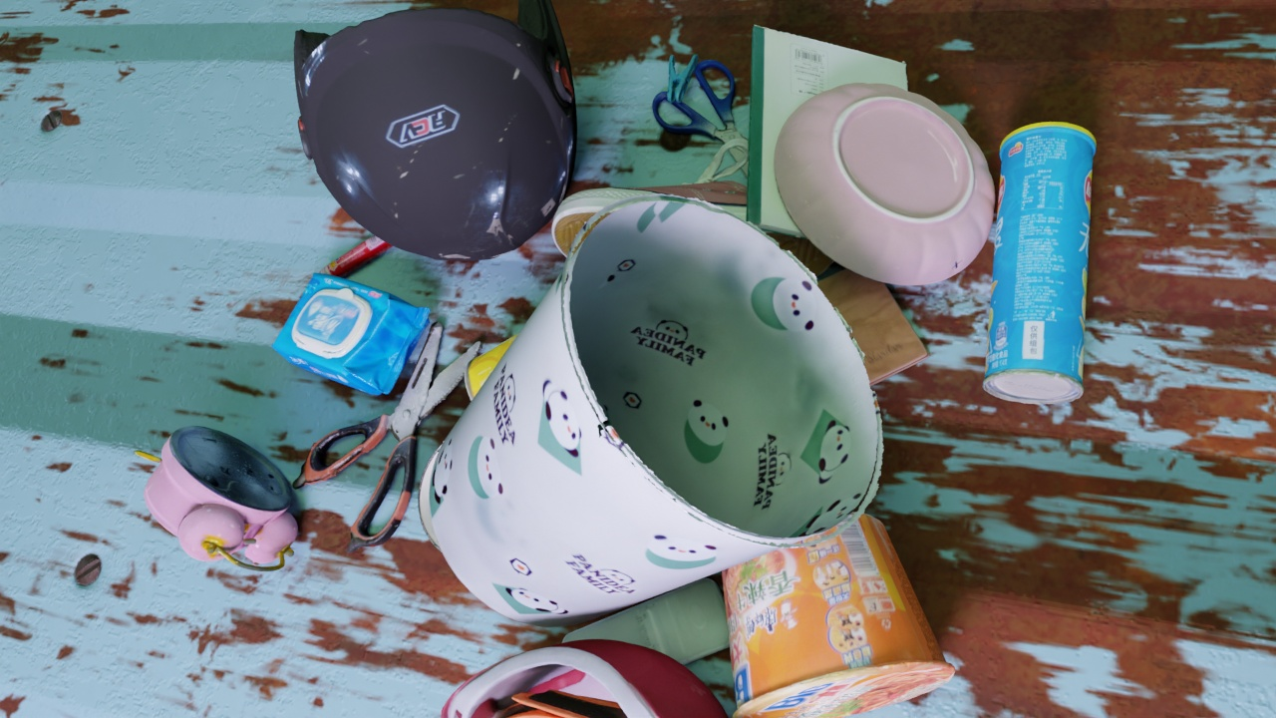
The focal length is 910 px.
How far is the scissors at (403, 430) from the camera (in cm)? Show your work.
Opposite edges: (476, 342), (374, 546)
Real span across the view ≈ 20.9 cm
Span in the image = √((476 - 374)² + (546 - 342)²) = 228 px
Depth = focal length · real span / span in the image = 910 · 20.9 / 228 = 83.4 cm
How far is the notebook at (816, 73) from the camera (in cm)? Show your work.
Opposite edges: (799, 36), (799, 236)
Real span across the view ≈ 17.0 cm
Span in the image = 236 - 36 = 200 px
Depth = focal length · real span / span in the image = 910 · 17.0 / 200 = 77.3 cm
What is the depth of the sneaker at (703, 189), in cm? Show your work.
Opposite edges: (552, 236), (832, 261)
Real span across the view ≈ 24.1 cm
Span in the image = √((832 - 552)² + (261 - 236)²) = 281 px
Depth = focal length · real span / span in the image = 910 · 24.1 / 281 = 78.0 cm
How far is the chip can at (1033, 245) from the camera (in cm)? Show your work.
Opposite edges: (1047, 121), (1031, 403)
Real span across the view ≈ 21.9 cm
Span in the image = √((1047 - 1031)² + (403 - 121)²) = 282 px
Depth = focal length · real span / span in the image = 910 · 21.9 / 282 = 70.7 cm
